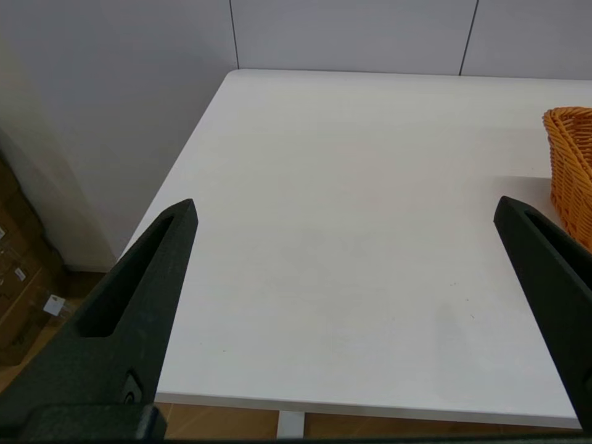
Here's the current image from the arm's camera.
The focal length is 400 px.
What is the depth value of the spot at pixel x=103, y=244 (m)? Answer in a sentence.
From where the picture was taken, the spot at pixel x=103, y=244 is about 1.083 m away.

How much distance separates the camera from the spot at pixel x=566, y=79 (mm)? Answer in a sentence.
The z-distance from the camera to the spot at pixel x=566, y=79 is 673 mm.

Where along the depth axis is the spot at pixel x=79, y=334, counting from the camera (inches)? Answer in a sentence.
The z-distance from the camera to the spot at pixel x=79, y=334 is 3.0 in.

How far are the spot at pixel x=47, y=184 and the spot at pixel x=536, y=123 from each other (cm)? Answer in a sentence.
A straight line from the spot at pixel x=47, y=184 to the spot at pixel x=536, y=123 would be 100.4 cm long.

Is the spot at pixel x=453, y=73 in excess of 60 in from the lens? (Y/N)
N

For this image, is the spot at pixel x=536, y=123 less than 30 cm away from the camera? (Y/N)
N

